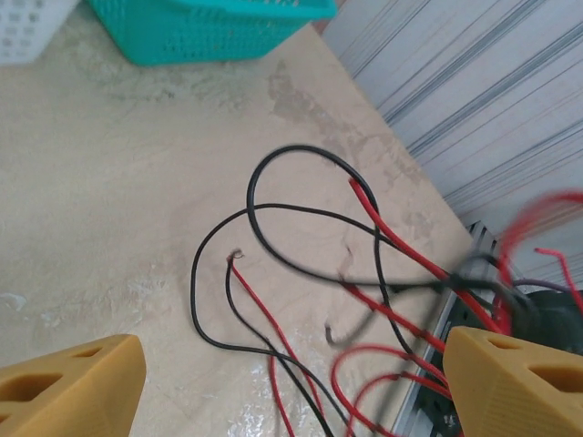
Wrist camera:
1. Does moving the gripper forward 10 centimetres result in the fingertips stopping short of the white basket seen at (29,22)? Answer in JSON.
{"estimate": true}
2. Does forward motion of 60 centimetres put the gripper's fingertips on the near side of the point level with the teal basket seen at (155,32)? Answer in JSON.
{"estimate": false}
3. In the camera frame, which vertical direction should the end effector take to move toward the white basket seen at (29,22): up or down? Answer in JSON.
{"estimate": "up"}
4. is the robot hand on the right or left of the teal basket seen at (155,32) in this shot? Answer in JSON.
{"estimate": "right"}
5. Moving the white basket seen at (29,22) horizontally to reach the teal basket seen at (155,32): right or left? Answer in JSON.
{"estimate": "right"}
